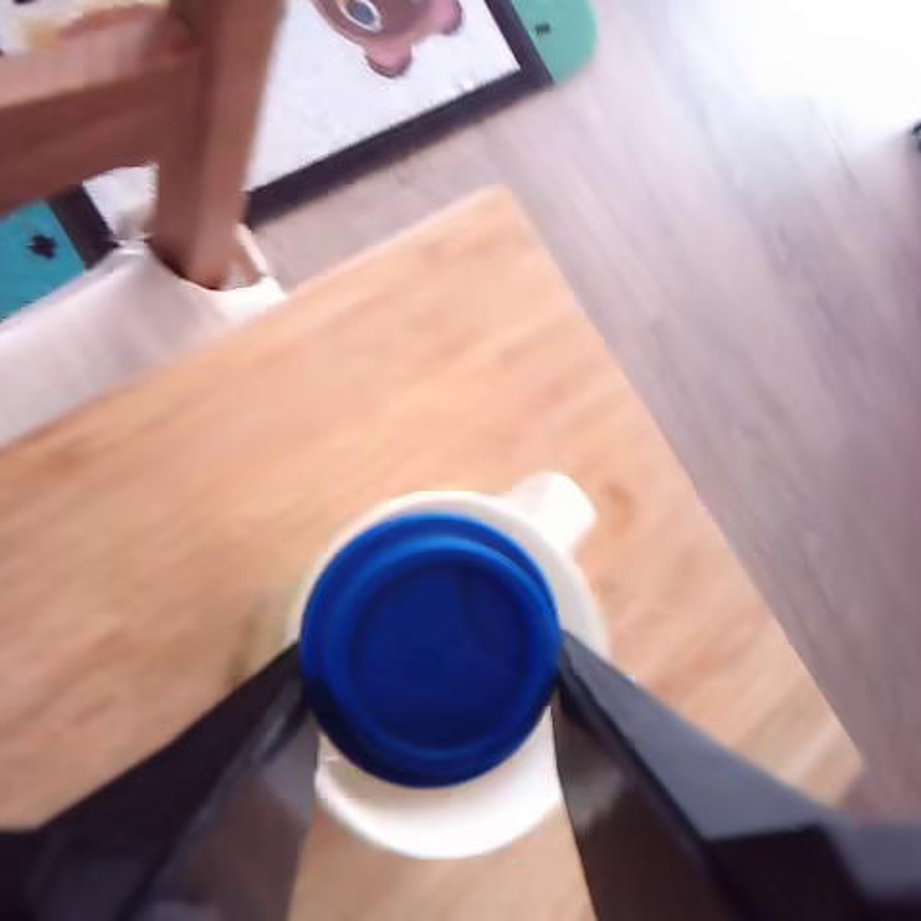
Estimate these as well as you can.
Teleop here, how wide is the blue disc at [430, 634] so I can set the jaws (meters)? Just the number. 0.035
